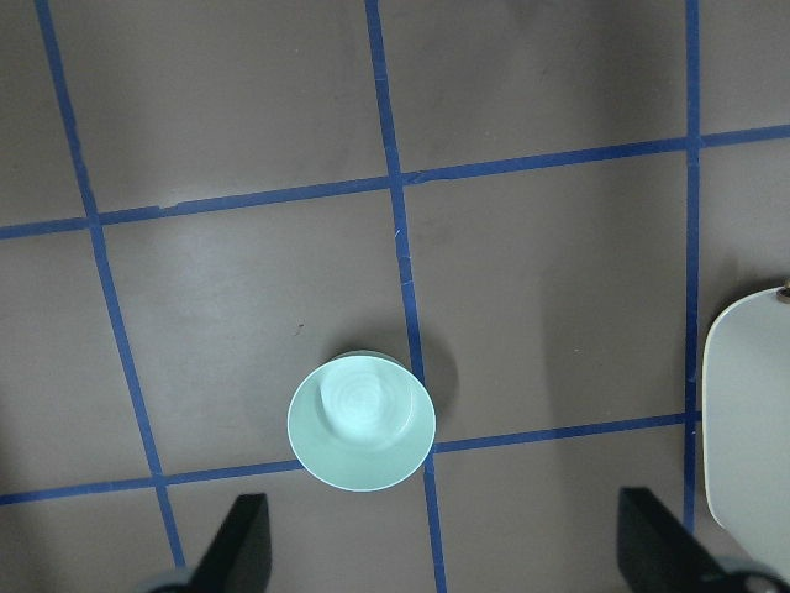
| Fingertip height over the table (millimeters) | 323 |
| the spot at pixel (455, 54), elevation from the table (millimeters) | 0 |
